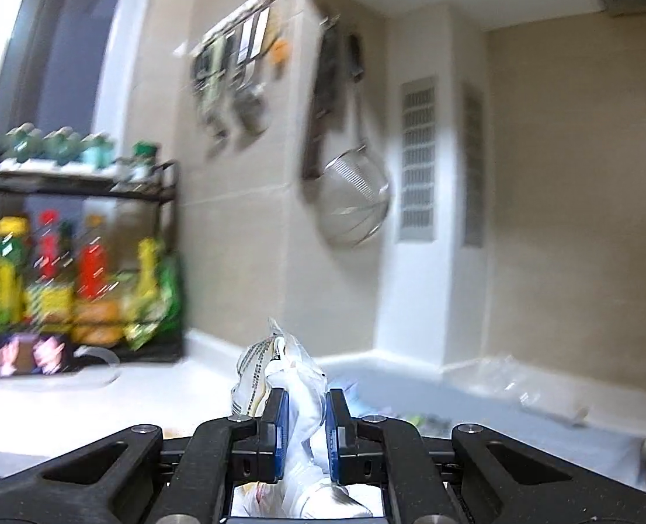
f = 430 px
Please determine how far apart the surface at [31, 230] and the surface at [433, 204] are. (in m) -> about 0.759 m
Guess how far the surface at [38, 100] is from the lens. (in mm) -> about 849 mm
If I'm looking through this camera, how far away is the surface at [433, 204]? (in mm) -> about 730 mm
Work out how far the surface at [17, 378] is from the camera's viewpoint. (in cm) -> about 59.8 cm
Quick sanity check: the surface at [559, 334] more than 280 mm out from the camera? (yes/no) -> yes
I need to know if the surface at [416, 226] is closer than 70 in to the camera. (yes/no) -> yes
